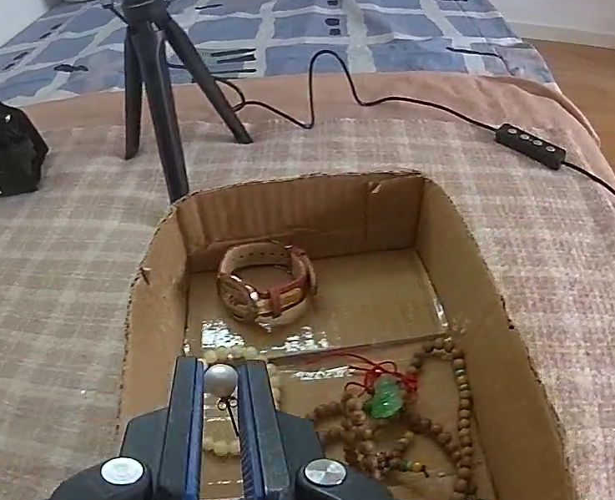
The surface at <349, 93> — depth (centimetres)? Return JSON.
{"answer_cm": 52.9}

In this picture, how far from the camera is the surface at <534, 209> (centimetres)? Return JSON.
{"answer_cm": 37.9}

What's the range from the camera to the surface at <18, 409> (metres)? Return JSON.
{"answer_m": 0.264}

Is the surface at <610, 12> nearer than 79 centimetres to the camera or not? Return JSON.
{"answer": false}

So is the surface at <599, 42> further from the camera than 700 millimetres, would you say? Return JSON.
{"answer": true}

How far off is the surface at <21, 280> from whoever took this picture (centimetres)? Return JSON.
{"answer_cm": 34.5}

